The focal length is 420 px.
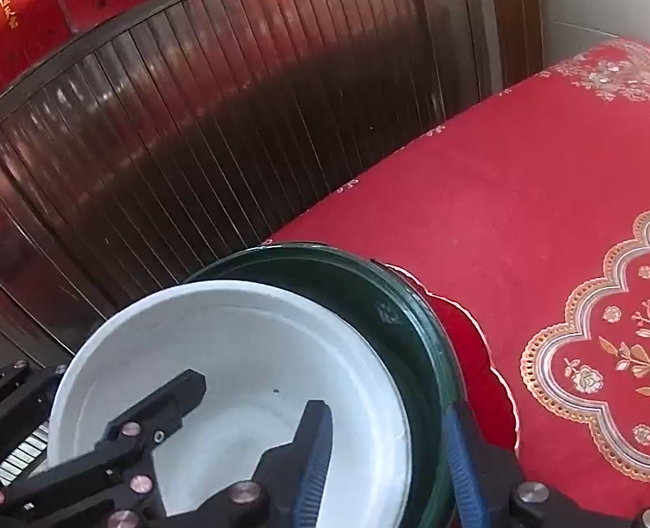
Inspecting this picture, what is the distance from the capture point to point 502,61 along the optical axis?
63.2cm

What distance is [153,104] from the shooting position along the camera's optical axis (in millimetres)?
434

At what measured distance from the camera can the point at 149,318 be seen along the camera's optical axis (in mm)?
179

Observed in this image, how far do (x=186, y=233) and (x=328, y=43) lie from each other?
310mm

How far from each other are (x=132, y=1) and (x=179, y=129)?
169 millimetres

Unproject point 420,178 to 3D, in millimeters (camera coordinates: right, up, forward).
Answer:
(78, 72, 337)

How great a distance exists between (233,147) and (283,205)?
0.401ft

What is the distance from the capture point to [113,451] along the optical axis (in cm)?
11.9

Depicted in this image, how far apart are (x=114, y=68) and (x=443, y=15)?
47.9cm

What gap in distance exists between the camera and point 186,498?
17.4 centimetres

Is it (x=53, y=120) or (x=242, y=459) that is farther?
(x=53, y=120)

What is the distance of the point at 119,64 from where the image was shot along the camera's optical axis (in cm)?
38.7

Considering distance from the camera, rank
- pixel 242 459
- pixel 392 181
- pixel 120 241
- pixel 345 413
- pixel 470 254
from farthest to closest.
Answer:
pixel 120 241
pixel 392 181
pixel 470 254
pixel 242 459
pixel 345 413

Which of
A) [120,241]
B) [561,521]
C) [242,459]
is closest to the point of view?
[561,521]

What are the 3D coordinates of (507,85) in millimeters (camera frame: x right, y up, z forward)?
(316, 333, 665)

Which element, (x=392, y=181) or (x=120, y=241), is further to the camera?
(x=120, y=241)

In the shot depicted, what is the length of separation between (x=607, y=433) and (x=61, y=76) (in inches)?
21.52

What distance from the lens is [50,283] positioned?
0.45m

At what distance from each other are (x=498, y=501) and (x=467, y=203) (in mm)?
259

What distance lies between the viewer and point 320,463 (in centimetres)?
9.9

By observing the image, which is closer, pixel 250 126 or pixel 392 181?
pixel 392 181

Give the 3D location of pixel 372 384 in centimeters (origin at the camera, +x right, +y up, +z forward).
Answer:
(1.7, -4.4, 14.9)

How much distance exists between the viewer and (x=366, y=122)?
605 mm
